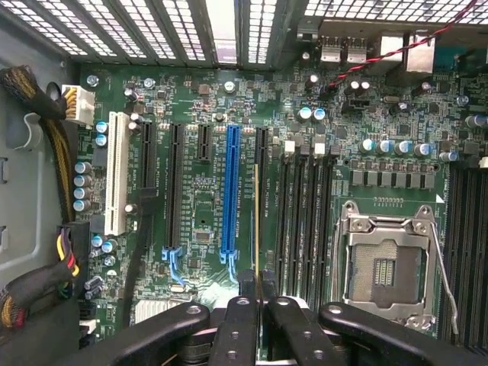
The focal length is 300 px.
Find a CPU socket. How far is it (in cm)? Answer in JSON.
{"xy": [383, 255], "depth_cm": 21.9}
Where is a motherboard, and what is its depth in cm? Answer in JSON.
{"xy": [278, 173], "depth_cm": 22.1}
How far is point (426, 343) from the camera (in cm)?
8.2
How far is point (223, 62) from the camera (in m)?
0.210
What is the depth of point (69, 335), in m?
0.190
